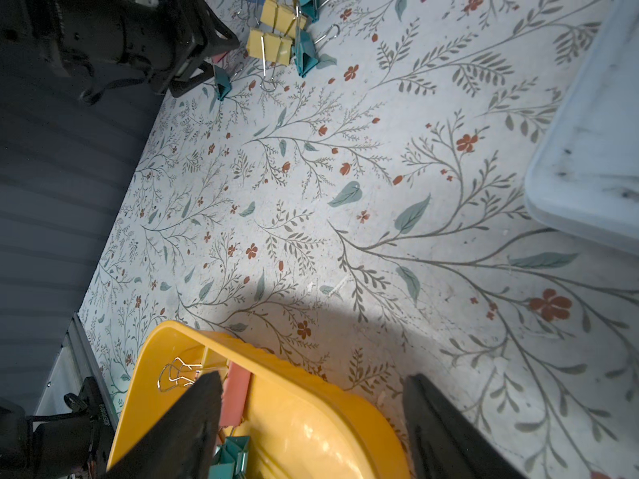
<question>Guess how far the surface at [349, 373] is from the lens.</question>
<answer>198 mm.</answer>
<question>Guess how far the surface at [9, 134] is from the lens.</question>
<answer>455 mm.</answer>
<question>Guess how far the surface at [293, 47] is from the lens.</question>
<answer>326 mm.</answer>
